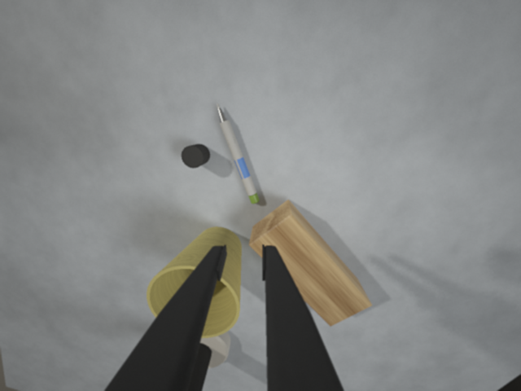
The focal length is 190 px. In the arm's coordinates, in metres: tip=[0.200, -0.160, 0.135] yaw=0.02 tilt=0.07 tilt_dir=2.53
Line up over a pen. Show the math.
Pen: at (238, 156)
Spot straight below the gripper: (260, 183)
Offset right in the image ≈ -0.023 m
Offset up in the image ≈ 0.032 m
Image right, in the arm's axes = (cos(yaw), sin(yaw)) = (cos(0.02), sin(0.02)) = (1.000, 0.020)
Image up, in the arm's axes = (-sin(yaw), cos(yaw)) = (-0.020, 1.000)
Move = offset right × image right + offset up × image up = -0.023 × (1.000, 0.020) + 0.032 × (-0.020, 1.000) = (-0.024, 0.032) m
New position = tip + move = (0.200, -0.160) + (-0.024, 0.032) = (0.176, -0.128) m
Length of the move = √((-0.024)² + 0.032²) = 0.040 m
Lined up before moving (within 0.02 m)? 0.040 ≥ 0.02, so no
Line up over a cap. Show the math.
Cap: at (195, 155)
Spot straight below the gripper: (260, 183)
Offset right in the image ≈ -0.064 m
Offset up in the image ≈ 0.035 m
Image right, in the arm's axes = (cos(yaw), sin(yaw)) = (cos(0.02), sin(0.02)) = (1.000, 0.020)
Image up, in the arm's axes = (-sin(yaw), cos(yaw)) = (-0.020, 1.000)
Move = offset right × image right + offset up × image up = -0.064 × (1.000, 0.020) + 0.035 × (-0.020, 1.000) = (-0.065, 0.034) m
New position = tip + move = (0.200, -0.160) + (-0.065, 0.034) = (0.135, -0.126) m
Length of the move = √((-0.065)² + 0.034²) = 0.073 m
Lined up before moving (within 0.02 m)? 0.073 ≥ 0.02, so no
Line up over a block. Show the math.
Block: at (311, 264)
Spot straight below the gripper: (260, 183)
Offset right in the image ≈ 0.056 m
Offset up in the image ≈ -0.077 m
Image right, in the arm's axes = (cos(yaw), sin(yaw)) = (cos(0.02), sin(0.02)) = (1.000, 0.020)
Image up, in the arm's axes = (-sin(yaw), cos(yaw)) = (-0.020, 1.000)
Move = offset right × image right + offset up × image up = 0.056 × (1.000, 0.020) + (-0.077) × (-0.020, 1.000) = (0.058, -0.076) m
New position = tip + move = (0.200, -0.160) + (0.058, -0.076) = (0.258, -0.236) m
Length of the move = √(0.058² + (-0.076)²) = 0.096 m
Lined up before moving (within 0.02 m)? 0.096 ≥ 0.02, so no
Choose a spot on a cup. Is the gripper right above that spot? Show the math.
Cup: at (222, 296)
Spot straight below the gripper: (260, 183)
Offset right in the image ≈ -0.041 m
Offset up in the image ≈ -0.119 m
Image right, in the arm's axes = (cos(yaw), sin(yaw)) = (cos(0.02), sin(0.02)) = (1.000, 0.020)
Image up, in the arm's axes = (-sin(yaw), cos(yaw)) = (-0.020, 1.000)
Move = offset right × image right + offset up × image up = -0.041 × (1.000, 0.020) + (-0.119) × (-0.020, 1.000) = (-0.039, -0.120) m
New position = tip + move = (0.200, -0.160) + (-0.039, -0.120) = (0.161, -0.280) m
Length of the move = √((-0.039)² + (-0.120)²) = 0.126 m
Lined up (within 0.02 m)? 0.126 ≥ 0.02, so no
